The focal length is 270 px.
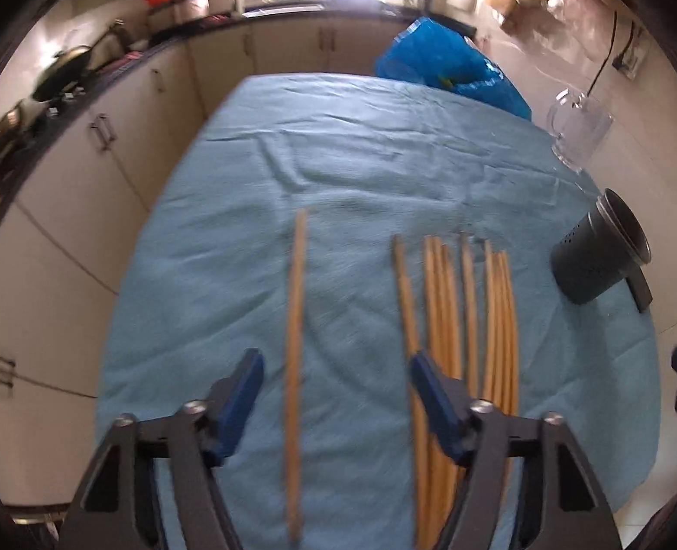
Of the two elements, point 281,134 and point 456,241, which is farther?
point 281,134

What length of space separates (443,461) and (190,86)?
1.663 metres

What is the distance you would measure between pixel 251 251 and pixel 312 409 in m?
0.120

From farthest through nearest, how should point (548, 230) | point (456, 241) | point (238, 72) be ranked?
1. point (238, 72)
2. point (548, 230)
3. point (456, 241)

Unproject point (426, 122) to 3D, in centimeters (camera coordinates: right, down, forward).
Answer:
(11.9, -20.8, 30.6)

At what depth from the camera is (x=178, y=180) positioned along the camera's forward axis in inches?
8.99

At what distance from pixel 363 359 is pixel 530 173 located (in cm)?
34.5

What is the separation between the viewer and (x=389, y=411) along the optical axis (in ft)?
0.476

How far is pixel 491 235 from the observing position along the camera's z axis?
8.55 inches

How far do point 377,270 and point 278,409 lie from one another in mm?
117

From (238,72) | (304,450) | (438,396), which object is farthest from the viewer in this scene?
(238,72)

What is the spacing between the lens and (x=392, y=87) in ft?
1.180

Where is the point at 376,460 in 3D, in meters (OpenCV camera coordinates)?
(0.023, 0.110, 0.130)

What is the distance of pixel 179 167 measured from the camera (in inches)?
9.40

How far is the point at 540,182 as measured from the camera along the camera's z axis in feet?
0.900

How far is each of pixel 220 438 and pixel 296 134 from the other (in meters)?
0.294

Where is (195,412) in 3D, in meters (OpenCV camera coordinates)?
(-0.045, 0.042, 0.066)

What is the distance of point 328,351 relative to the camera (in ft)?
0.530

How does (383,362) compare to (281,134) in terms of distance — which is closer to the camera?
(383,362)

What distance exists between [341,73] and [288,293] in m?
1.379

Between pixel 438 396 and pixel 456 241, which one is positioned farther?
pixel 456 241

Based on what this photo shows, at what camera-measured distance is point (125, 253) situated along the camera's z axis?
782mm

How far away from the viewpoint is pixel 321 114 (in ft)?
0.966
